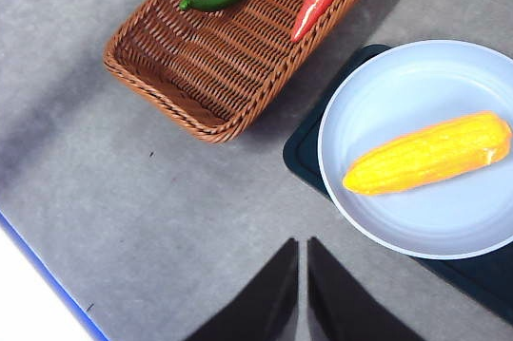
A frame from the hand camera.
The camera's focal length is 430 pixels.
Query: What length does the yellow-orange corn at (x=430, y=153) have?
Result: close to 13.7 centimeters
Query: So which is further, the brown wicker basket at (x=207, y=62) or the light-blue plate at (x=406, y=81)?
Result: The brown wicker basket is the farther one.
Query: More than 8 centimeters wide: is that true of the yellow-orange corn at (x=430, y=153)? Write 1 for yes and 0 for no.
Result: 0
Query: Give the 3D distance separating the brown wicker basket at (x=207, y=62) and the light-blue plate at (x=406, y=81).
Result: Just about 21.5 centimeters.
